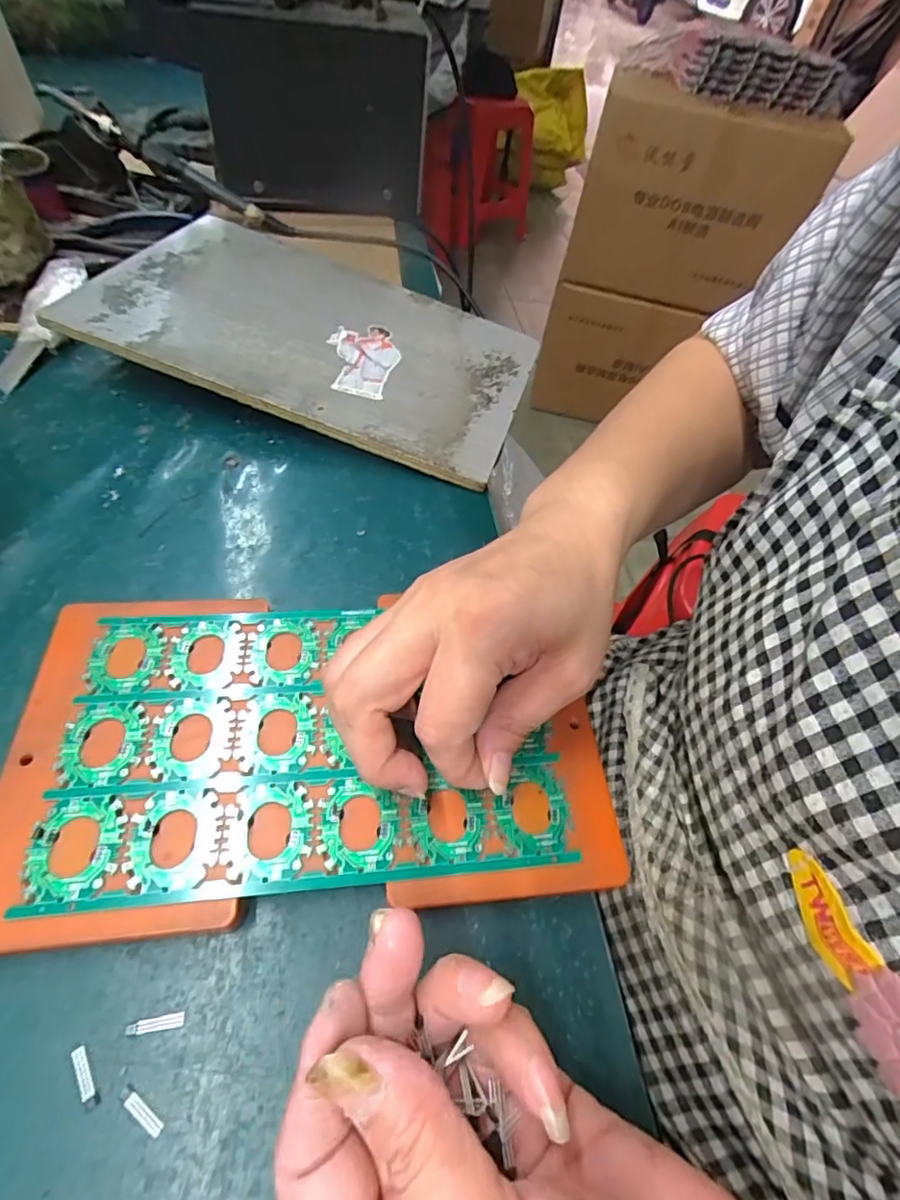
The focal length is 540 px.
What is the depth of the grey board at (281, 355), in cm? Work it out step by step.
Endpoints: (83, 283), (504, 441)
Physical size ≈ 32.4 cm
Apparent size = sqrt((504 - 83)^2 + (441 - 283)^2) = 450 px
Distance from the camera = focal length * physical size / apparent size = 540 * 32.4 / 450 = 38.9 cm
